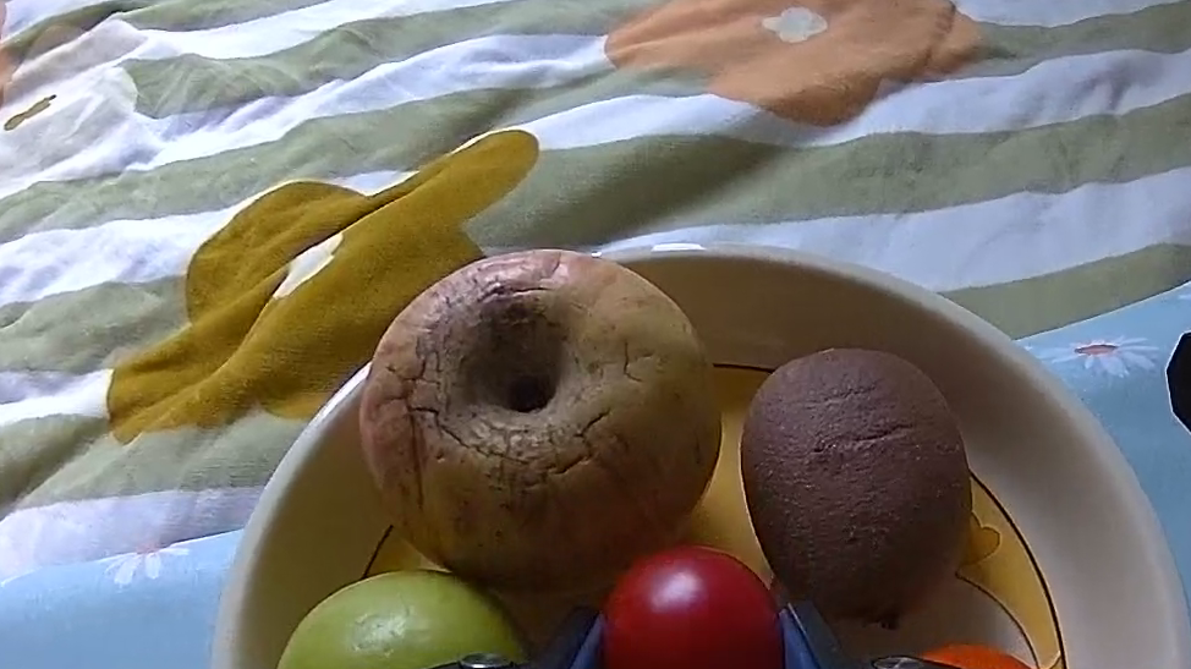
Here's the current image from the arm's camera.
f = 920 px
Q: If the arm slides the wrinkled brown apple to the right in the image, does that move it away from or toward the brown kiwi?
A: toward
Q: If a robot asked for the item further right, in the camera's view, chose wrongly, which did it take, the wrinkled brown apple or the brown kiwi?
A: the wrinkled brown apple
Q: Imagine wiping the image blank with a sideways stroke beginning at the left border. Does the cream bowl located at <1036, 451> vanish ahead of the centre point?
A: no
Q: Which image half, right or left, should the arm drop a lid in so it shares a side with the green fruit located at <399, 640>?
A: left
